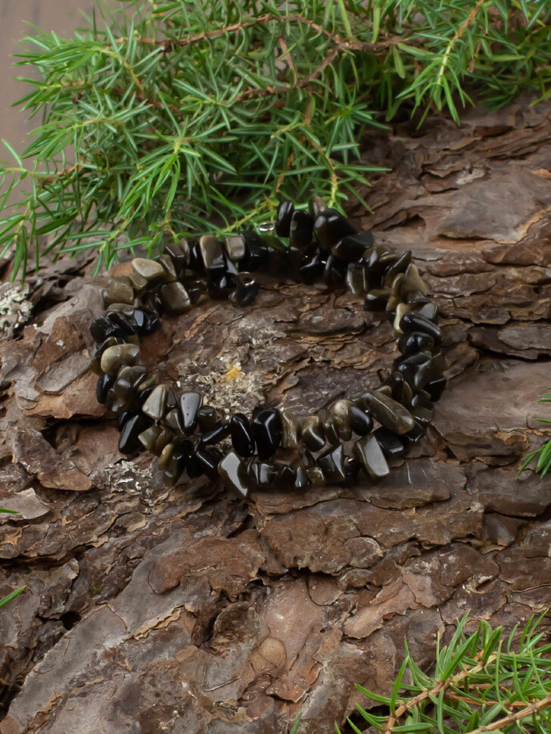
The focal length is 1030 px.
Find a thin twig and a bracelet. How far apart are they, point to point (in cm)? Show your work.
Thin twig: at (235, 29), depth: about 24.9 cm
Bracelet: at (269, 427), depth: about 22.9 cm
Gap across the image: about 9.6 cm
Depth gap = 24.9 - 22.9 = 2.0 cm
Straight-line distance = sqrt(gap across the image^2 + depth gap^2) = sqrt(9.6^2 + 2.0^2) = 9.8 cm
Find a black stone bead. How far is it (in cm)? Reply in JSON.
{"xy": [267, 431], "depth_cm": 22.9}
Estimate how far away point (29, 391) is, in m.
0.236
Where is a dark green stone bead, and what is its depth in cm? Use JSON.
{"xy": [387, 411], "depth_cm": 22.6}
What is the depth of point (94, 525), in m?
0.224
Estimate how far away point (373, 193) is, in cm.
26.9
